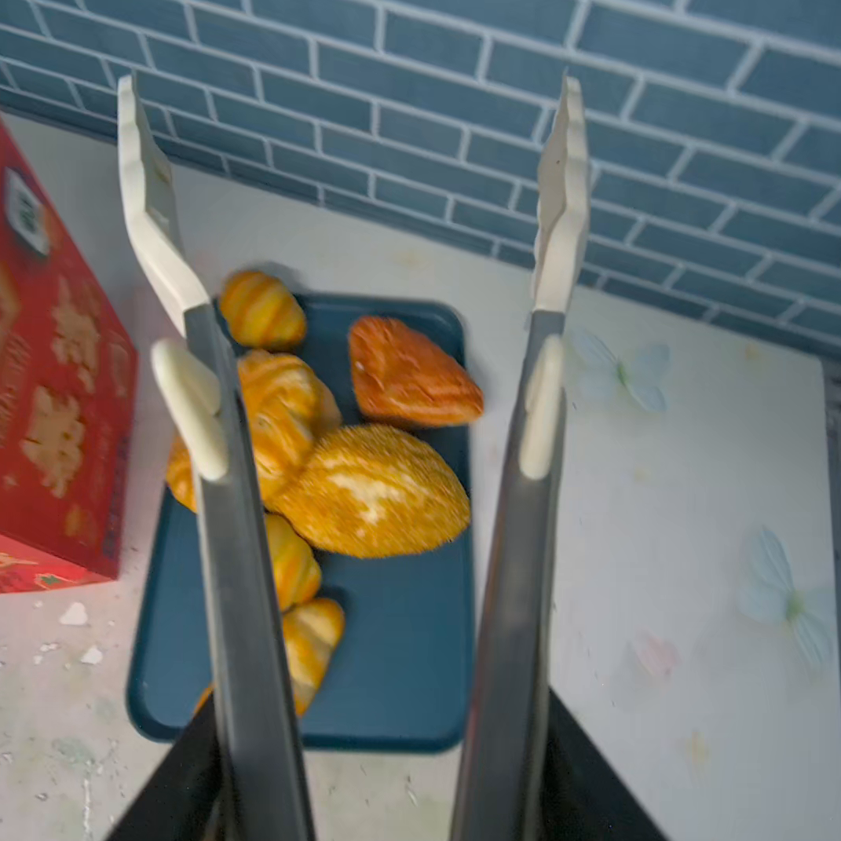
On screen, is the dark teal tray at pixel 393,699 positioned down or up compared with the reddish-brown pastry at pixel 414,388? Down.
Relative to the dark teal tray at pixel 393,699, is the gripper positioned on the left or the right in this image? Left.
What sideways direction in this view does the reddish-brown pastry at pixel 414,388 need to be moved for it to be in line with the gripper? Left.
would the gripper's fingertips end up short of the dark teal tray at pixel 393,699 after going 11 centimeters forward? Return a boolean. True
